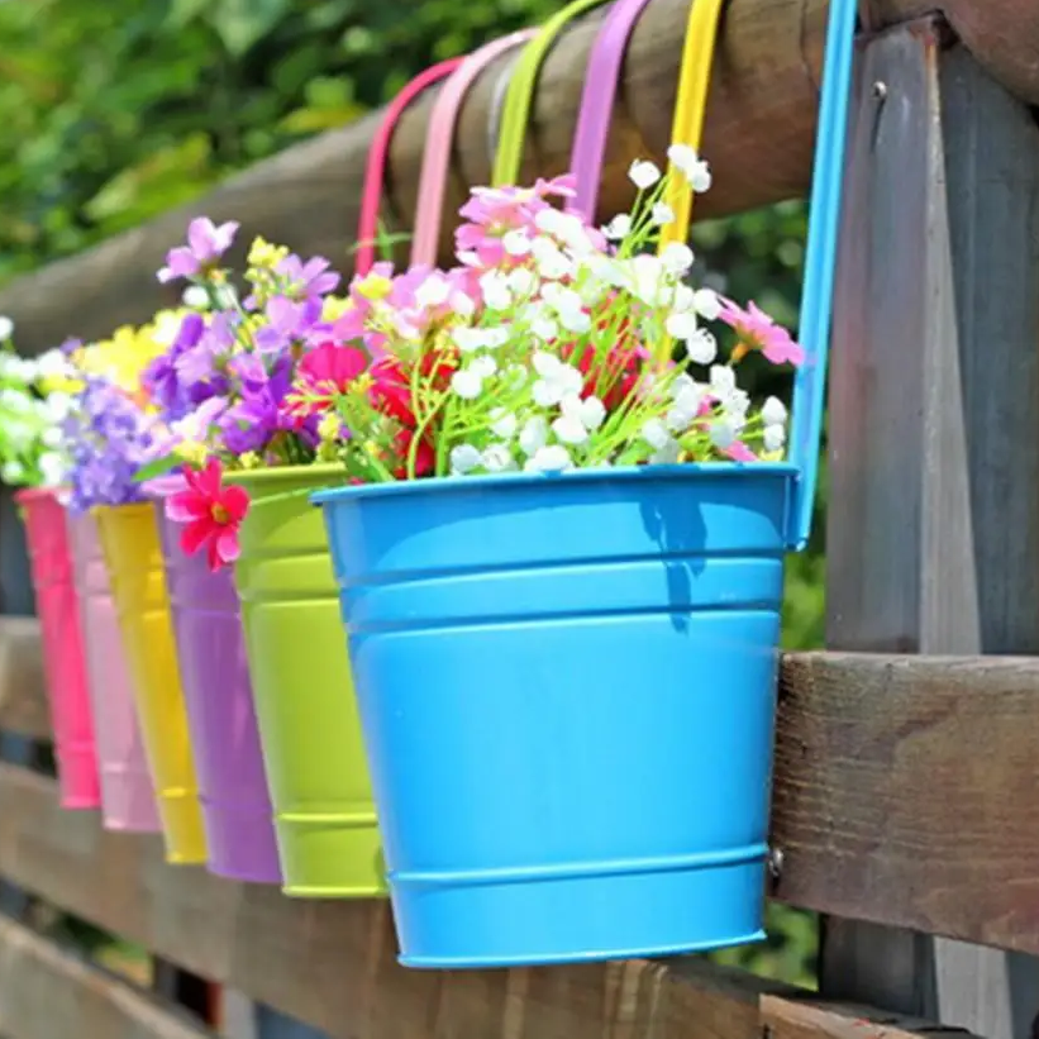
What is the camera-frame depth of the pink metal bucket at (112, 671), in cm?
169.4
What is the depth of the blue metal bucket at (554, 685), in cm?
128.8
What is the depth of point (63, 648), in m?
1.773
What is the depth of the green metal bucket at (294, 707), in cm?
141.6
